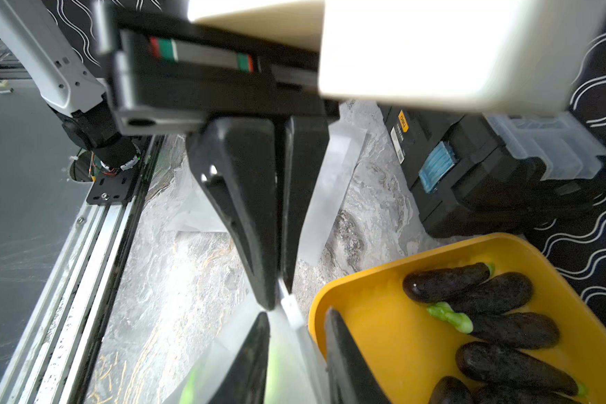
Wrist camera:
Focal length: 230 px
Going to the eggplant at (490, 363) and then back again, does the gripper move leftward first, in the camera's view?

no

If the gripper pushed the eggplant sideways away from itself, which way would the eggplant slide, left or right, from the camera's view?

right

